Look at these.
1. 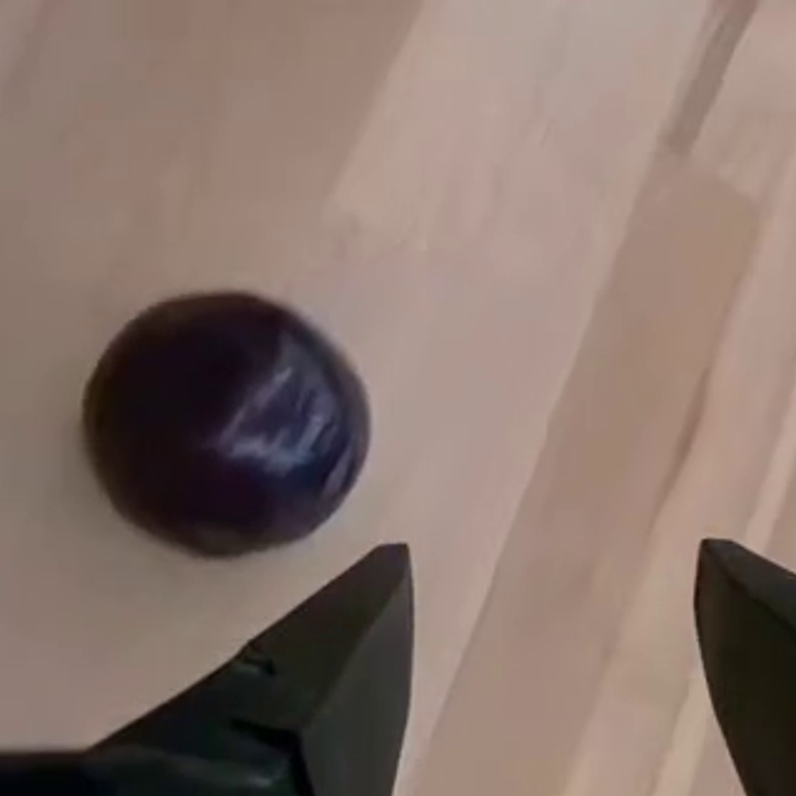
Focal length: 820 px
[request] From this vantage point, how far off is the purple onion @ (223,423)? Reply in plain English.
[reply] From the lens, the purple onion @ (223,423) is about 183mm away.
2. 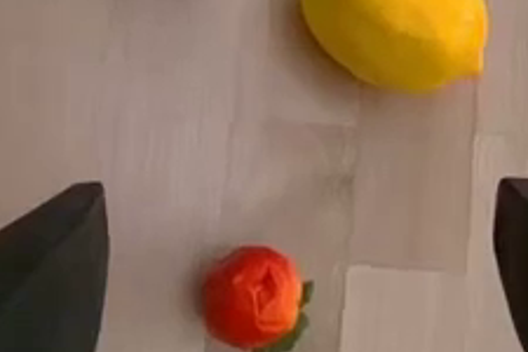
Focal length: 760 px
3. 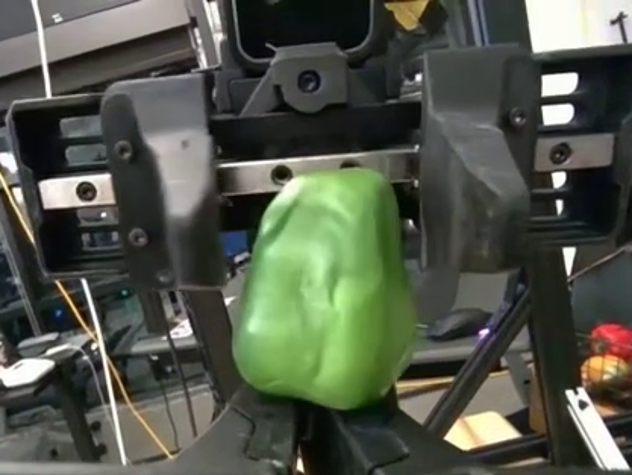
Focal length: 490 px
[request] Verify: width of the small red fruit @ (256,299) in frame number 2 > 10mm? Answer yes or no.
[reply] Yes.
